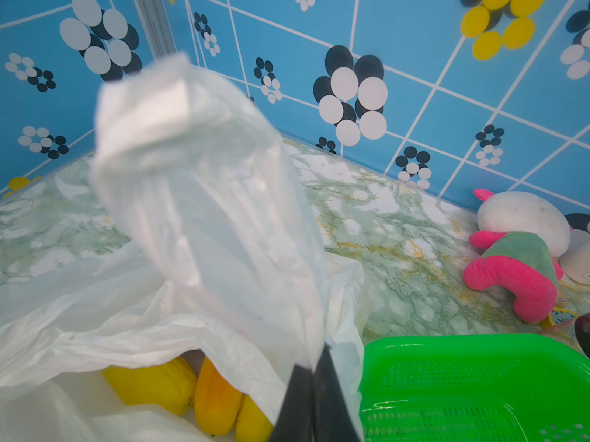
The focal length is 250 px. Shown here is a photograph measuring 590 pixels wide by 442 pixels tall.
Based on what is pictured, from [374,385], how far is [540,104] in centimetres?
41.8

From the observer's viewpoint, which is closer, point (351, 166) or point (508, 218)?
point (508, 218)

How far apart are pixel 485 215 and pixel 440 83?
0.694 ft

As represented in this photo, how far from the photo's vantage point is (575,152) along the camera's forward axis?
1.103 ft

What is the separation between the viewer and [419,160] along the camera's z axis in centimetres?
46.5

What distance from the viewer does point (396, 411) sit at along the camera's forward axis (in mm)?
270

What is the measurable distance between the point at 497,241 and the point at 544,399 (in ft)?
0.618

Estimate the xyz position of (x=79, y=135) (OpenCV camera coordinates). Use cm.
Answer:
(-44.4, -16.7, 53.6)

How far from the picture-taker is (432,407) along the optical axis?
27.2cm

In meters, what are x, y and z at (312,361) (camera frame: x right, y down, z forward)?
(0.006, 0.042, 0.080)

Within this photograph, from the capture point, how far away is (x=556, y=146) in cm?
34.4

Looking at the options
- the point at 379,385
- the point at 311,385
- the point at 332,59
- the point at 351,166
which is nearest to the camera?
the point at 311,385

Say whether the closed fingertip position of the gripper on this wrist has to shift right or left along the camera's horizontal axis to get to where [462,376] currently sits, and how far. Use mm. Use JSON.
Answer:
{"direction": "right", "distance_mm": 171}

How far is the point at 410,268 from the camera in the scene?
1.222 feet

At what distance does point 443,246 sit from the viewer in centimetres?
39.6

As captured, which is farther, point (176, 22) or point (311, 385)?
point (176, 22)

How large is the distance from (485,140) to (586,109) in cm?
11.6

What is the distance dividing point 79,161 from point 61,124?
0.306 feet

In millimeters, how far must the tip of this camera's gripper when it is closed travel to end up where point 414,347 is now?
175

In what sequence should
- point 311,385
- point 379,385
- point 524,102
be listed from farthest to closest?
point 524,102
point 379,385
point 311,385

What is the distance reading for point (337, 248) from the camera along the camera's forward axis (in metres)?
0.387

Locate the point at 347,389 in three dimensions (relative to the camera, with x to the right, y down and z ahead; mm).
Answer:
(32, 95, 150)

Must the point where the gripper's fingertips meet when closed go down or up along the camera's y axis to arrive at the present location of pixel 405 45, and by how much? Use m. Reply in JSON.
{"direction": "up", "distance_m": 0.302}

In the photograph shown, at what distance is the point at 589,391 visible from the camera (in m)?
0.213

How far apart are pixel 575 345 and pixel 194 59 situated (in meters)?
0.786

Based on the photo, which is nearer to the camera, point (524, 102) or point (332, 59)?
point (524, 102)

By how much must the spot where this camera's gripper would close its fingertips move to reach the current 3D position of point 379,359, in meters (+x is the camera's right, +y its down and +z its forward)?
(0.071, 0.068, 0.124)
